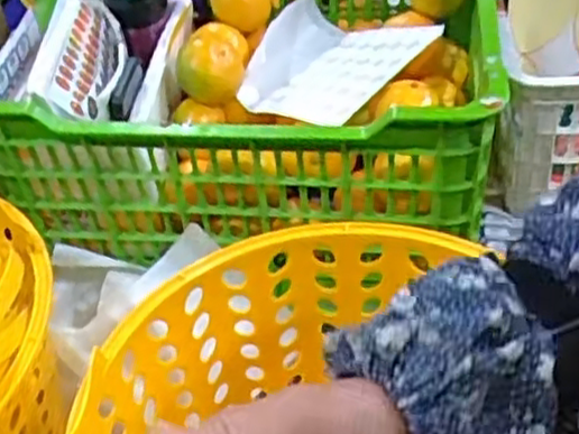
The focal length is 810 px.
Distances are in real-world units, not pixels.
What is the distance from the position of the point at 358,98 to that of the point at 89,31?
0.967 ft

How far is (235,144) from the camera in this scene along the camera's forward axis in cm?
67.4

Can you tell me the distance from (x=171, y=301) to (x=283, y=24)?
15.73 inches

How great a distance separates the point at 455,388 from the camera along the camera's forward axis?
11.75 inches

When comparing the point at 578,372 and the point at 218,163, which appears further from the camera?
the point at 218,163

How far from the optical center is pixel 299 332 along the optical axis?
0.664 m

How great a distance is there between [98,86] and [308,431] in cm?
54.0

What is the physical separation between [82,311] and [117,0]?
0.335 meters

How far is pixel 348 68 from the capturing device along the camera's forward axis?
794mm

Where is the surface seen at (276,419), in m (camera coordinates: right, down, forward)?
(-0.005, 0.071, 0.284)

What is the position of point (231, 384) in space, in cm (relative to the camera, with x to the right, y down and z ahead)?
(-4.7, 13.4, 65.1)

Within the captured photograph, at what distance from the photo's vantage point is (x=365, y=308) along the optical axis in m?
0.646

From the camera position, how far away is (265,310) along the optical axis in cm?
63.4

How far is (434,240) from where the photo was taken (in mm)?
600

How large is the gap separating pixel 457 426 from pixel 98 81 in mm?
559

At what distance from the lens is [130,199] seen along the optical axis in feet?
2.478

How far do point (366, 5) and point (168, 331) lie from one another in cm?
54.6

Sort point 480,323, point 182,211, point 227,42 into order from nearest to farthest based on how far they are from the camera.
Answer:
1. point 480,323
2. point 182,211
3. point 227,42

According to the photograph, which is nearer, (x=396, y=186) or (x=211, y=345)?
(x=211, y=345)

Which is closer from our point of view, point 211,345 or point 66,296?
point 211,345

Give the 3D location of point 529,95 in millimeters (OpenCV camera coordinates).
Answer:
(219, -112, 756)

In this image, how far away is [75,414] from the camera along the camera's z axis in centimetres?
49.4

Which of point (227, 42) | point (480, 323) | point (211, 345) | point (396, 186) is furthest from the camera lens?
point (227, 42)
